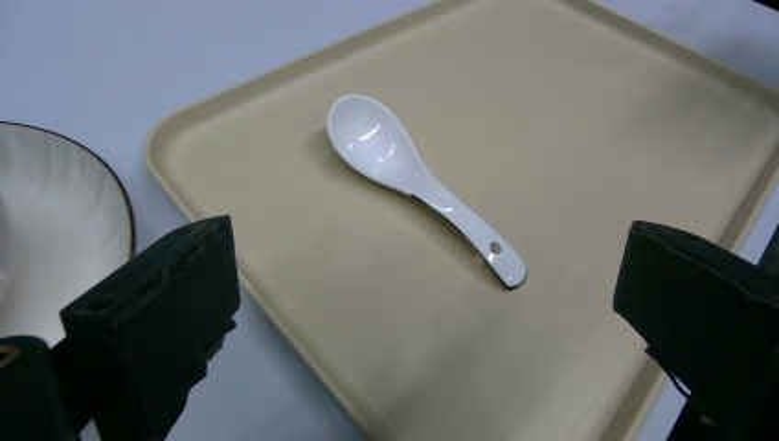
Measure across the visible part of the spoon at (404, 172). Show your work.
True size ≈ 13.6 cm
Edge pixels: (335, 103), (517, 285)
Size in pixels = √((517 - 335)² + (285 - 103)²) = 257 px
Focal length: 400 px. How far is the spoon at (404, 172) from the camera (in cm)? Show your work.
Depth = focal length · true size / size in pixels = 400 · 13.6 / 257 = 21.2 cm
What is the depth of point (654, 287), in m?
0.076
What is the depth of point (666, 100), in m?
0.298
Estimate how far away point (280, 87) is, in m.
0.259
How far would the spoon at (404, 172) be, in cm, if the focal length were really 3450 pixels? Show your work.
Depth = focal length · true size / size in pixels = 3450 · 13.6 / 257 = 182.6 cm
